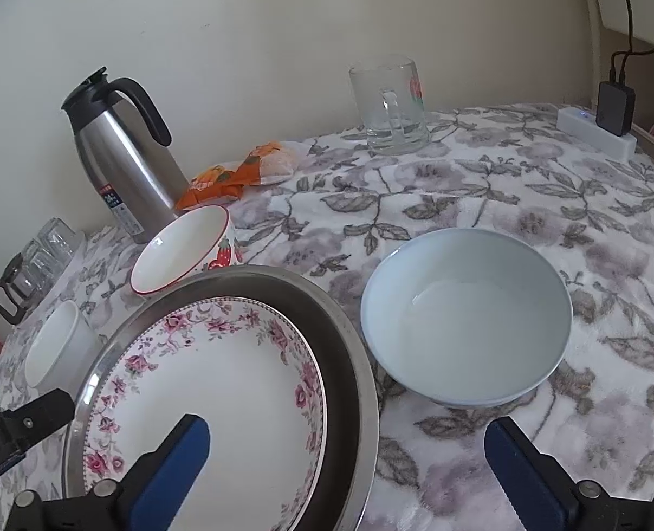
Out of the spot at pixel (393, 322) and the spot at pixel (162, 89), which one is the farther away? -> The spot at pixel (162, 89).
What's the as-the-crow-flies distance from the spot at pixel (219, 381) to the spot at pixel (393, 322), in inches? -> approx 4.8 in
What is the true 3D distance from the spot at pixel (285, 465) to the spot at pixel (162, 89), in inches? -> About 23.5 in.
Where along the depth axis is the spot at pixel (429, 204), counting from the camera, in inches? -> The camera is 11.5 in from the spot at pixel (429, 204).
Can you tell me which is farther away, the spot at pixel (285, 465) or the spot at pixel (544, 90)? -> Probably the spot at pixel (544, 90).
How far is the spot at pixel (302, 125) from where the picture was taken, in inches? -> Depth: 21.3 in.
i need the depth for the spot at pixel (219, 381)
I need it in inches. -> About 8.1 in.
Please estimate how far the spot at pixel (302, 125) lies from the spot at pixel (544, 90). I need it in inches. -> approx 17.4 in
